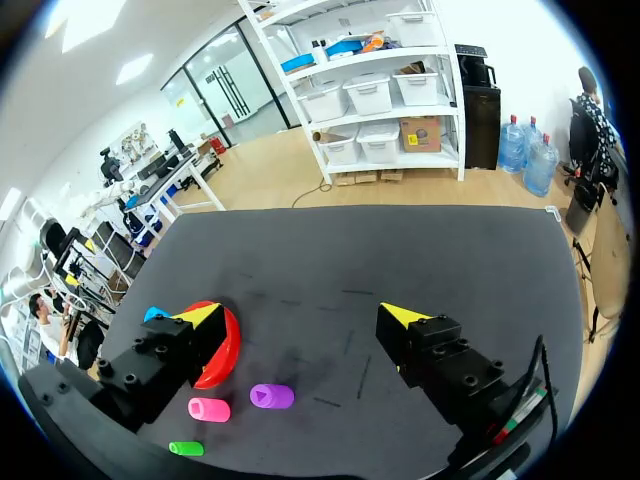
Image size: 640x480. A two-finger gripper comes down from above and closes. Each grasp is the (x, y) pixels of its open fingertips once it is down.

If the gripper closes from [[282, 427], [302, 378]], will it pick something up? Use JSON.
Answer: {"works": false, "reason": "slips"}

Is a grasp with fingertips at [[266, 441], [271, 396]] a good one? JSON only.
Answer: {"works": false, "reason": "finger_hits_object"}

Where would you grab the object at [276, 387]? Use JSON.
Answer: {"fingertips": [[275, 377], [275, 415]]}

